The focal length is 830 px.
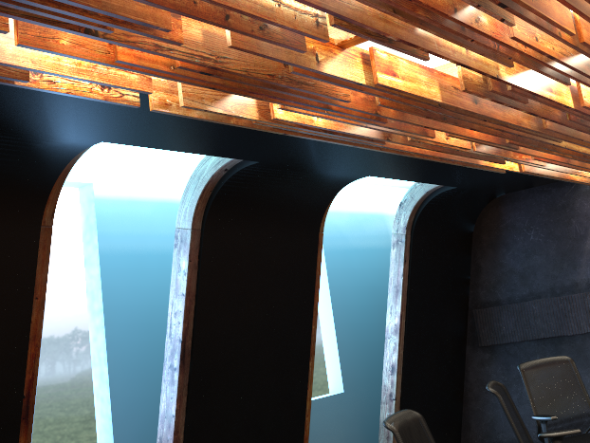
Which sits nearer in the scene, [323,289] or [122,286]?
[122,286]

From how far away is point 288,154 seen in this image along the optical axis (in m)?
6.17

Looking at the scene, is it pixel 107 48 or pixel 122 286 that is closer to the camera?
pixel 107 48

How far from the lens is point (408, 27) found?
3685mm

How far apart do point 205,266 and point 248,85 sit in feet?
9.37

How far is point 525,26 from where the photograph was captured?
155 inches

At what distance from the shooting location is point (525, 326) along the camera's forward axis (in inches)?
394

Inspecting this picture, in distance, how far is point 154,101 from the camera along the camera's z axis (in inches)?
166

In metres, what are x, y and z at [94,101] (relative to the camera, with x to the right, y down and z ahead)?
(-1.04, -0.62, 4.34)

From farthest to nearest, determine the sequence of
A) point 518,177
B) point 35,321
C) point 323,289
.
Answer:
point 323,289 → point 518,177 → point 35,321

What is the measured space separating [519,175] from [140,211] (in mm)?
3911

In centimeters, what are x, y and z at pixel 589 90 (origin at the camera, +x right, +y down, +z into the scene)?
(202, -89, 554)

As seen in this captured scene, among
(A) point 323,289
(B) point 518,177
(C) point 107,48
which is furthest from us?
(A) point 323,289

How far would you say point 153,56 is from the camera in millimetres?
3570

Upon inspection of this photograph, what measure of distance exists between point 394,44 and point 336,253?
657cm

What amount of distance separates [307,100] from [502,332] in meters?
6.56

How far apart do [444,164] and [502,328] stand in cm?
348

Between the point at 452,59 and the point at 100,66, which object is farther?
the point at 452,59

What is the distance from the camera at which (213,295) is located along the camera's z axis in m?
6.79

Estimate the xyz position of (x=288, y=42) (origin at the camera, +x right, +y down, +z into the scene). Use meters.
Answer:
(-0.03, -0.77, 3.52)

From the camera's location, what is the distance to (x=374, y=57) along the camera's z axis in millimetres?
4248

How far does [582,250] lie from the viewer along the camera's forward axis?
961 centimetres

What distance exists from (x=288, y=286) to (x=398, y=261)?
2067mm
